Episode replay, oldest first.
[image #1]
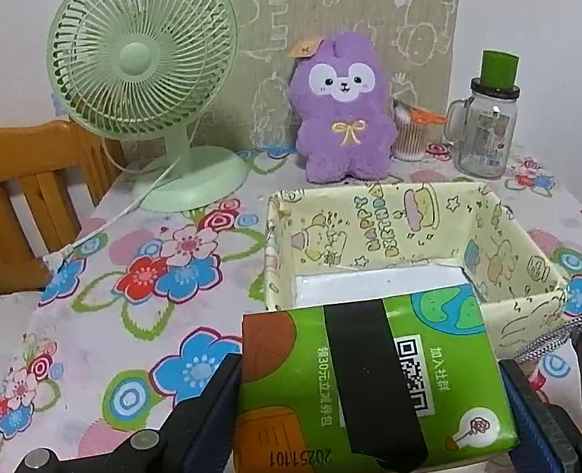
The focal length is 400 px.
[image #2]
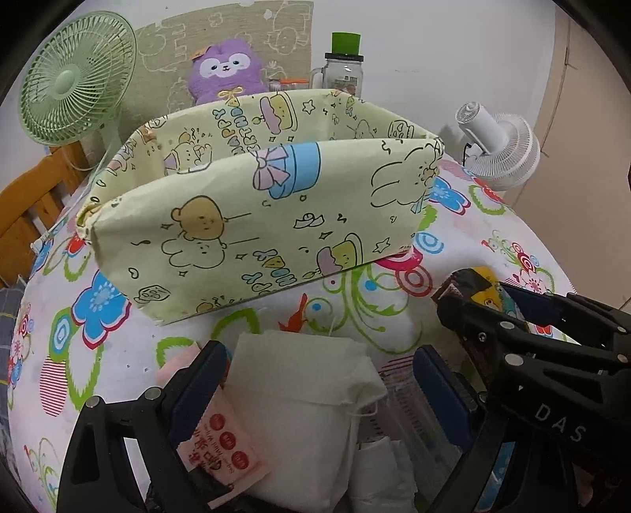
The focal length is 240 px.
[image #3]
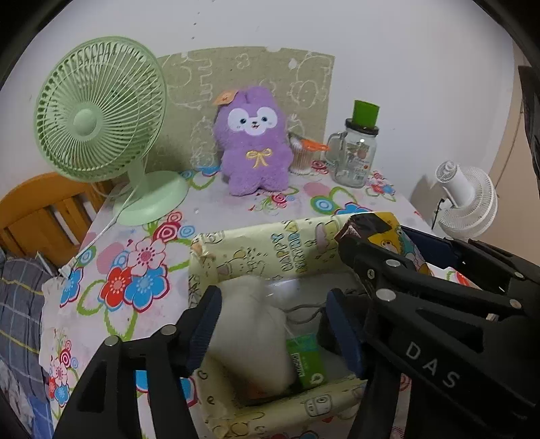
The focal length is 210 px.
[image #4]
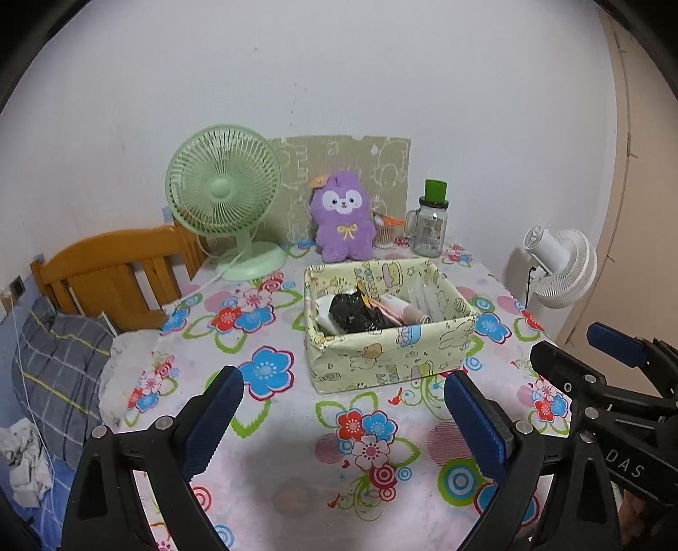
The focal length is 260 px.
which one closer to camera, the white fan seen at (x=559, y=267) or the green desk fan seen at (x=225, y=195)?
The green desk fan.

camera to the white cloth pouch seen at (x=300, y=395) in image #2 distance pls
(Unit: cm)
Approx. 9.7 cm.

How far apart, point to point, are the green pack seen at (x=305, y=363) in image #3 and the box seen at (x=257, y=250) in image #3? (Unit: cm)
Approx. 11.4 cm.

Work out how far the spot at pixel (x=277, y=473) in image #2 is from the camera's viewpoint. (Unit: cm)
Approx. 7.7 cm.

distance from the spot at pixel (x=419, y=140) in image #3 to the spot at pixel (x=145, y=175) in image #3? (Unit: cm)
Approx. 77.5 cm.

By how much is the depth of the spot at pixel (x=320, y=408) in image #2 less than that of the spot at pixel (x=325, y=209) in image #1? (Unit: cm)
24.5 cm.

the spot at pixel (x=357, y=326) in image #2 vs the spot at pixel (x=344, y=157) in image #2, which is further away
The spot at pixel (x=357, y=326) in image #2.

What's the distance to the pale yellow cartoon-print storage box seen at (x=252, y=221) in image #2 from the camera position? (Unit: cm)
Approx. 9.8 cm.

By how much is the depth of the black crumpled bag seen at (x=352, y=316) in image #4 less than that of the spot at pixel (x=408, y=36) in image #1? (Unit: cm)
26.6 cm.

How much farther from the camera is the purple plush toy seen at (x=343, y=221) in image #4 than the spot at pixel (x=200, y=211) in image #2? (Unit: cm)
47.6 cm.

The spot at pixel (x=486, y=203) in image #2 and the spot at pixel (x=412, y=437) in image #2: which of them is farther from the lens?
The spot at pixel (x=486, y=203) in image #2.

